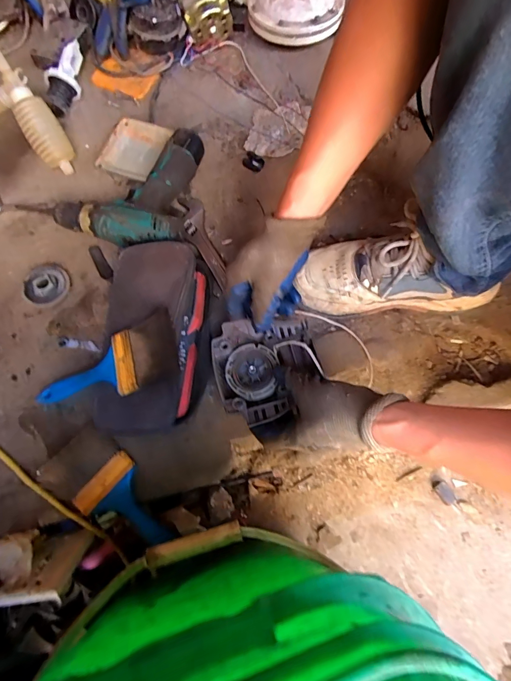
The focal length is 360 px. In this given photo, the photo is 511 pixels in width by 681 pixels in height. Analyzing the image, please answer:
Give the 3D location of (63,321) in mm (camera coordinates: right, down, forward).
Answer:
(-265, -26, 497)

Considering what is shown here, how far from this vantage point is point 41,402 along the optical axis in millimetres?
449

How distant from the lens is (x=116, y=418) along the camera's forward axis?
15.94 inches

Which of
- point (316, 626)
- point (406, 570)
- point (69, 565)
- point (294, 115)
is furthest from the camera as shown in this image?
point (294, 115)

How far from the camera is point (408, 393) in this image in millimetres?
473

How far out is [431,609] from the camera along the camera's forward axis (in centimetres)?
44.5

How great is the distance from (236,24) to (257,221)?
1.471 ft

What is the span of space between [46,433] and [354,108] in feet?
1.60

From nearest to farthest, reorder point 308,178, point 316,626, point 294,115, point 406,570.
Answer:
point 316,626
point 308,178
point 406,570
point 294,115

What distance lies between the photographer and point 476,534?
47.4 cm

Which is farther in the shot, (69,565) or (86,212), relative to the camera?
(86,212)

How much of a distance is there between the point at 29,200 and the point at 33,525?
47.3cm

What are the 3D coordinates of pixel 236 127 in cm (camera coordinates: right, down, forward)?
(-3.3, -37.0, 62.5)

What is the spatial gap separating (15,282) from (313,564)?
52.9 centimetres

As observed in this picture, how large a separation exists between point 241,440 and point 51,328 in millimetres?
300

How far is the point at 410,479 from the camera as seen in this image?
1.612 feet

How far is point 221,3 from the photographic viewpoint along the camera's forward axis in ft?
2.06

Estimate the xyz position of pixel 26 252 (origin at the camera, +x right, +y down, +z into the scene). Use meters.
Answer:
(-0.342, -0.131, 0.538)

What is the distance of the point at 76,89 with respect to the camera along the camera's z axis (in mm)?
625

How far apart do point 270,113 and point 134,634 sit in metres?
0.73

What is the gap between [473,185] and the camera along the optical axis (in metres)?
0.27

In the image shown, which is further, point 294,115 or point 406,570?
point 294,115

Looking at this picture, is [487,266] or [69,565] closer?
[487,266]
